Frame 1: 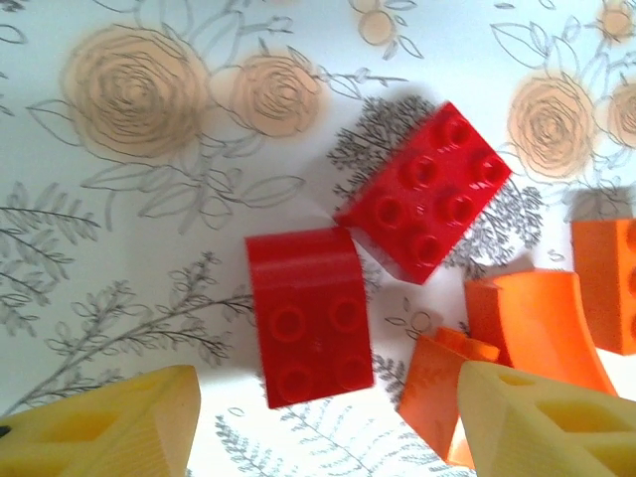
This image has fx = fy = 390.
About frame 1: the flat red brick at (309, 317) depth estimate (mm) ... 104
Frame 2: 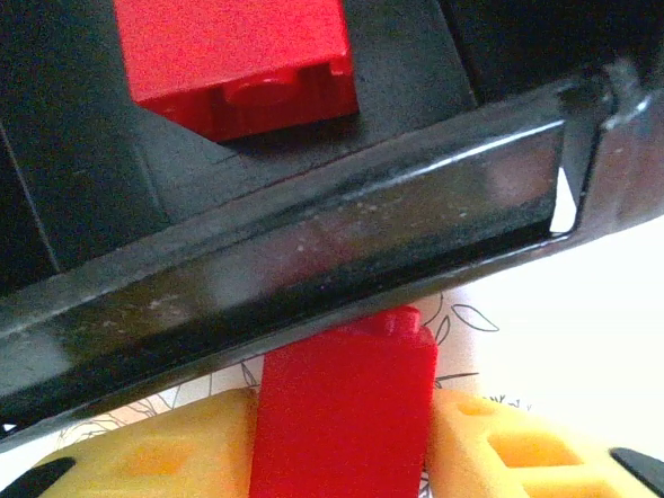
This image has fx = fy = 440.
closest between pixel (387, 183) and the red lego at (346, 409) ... pixel (387, 183)
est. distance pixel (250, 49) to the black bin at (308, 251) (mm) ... 30
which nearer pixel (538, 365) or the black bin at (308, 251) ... black bin at (308, 251)
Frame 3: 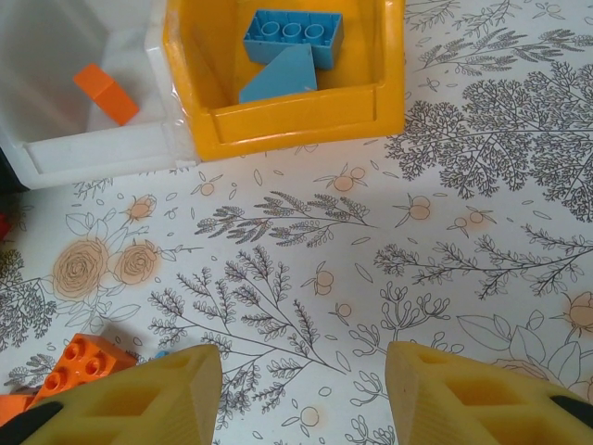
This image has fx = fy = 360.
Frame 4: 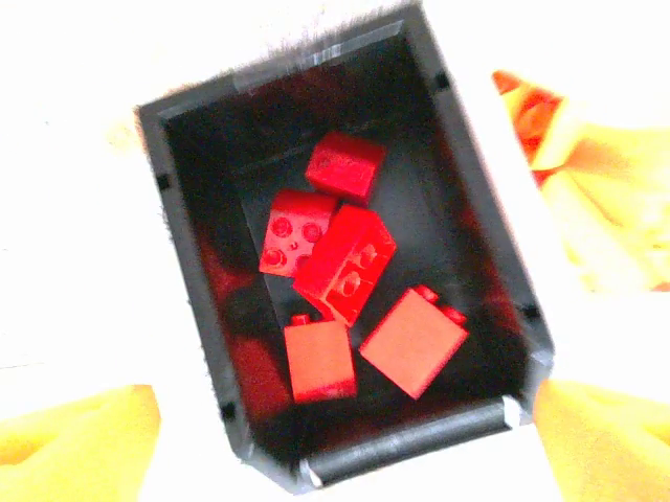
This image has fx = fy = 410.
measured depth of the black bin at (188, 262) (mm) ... 154
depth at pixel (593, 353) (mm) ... 209
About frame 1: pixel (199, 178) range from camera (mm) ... 118
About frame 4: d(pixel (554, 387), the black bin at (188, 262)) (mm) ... 125
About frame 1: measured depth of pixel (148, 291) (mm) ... 115
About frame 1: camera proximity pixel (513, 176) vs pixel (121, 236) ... pixel (121, 236)
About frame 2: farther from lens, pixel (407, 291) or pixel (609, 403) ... pixel (609, 403)
